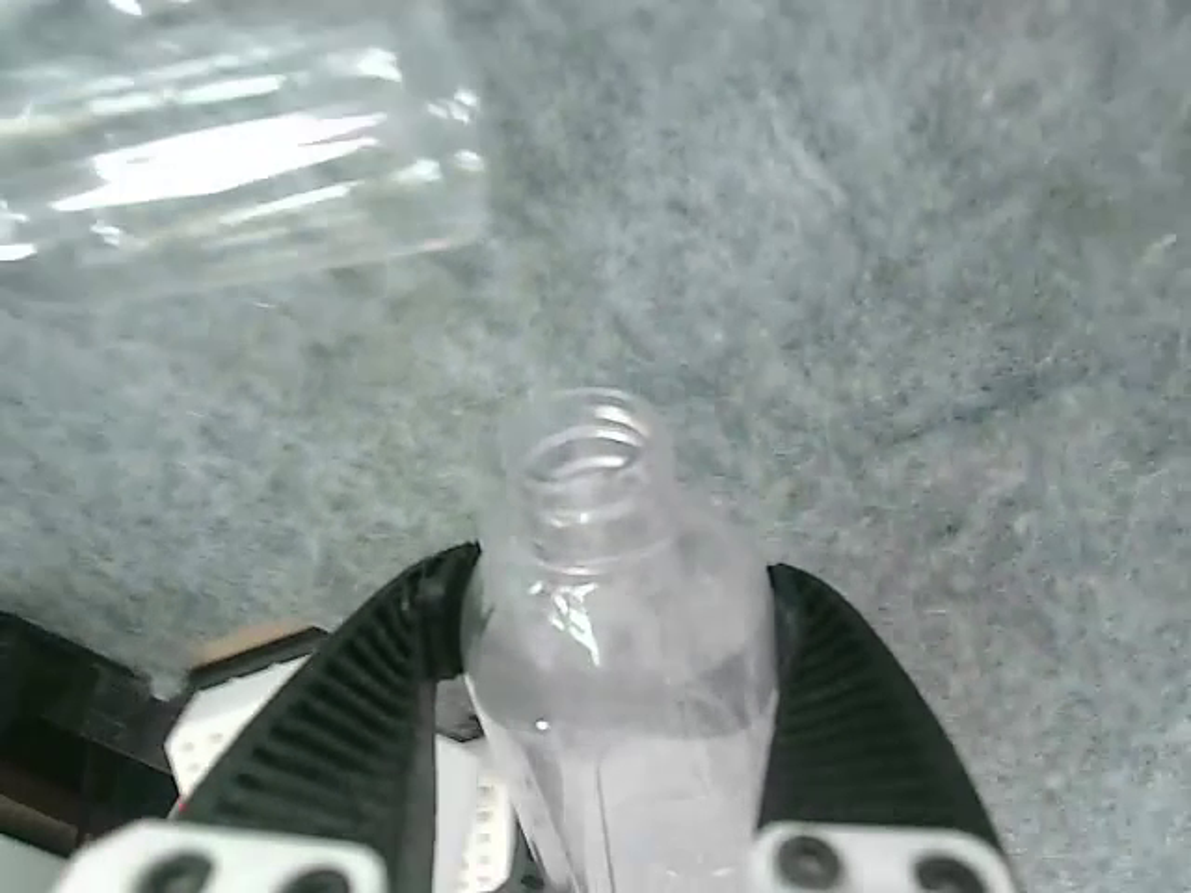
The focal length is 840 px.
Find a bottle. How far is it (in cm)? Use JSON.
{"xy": [622, 665], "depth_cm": 11.6}
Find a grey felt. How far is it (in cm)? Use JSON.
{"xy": [875, 233], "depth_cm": 17.6}
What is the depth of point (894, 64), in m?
0.16
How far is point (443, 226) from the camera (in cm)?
18.1
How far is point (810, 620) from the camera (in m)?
0.11
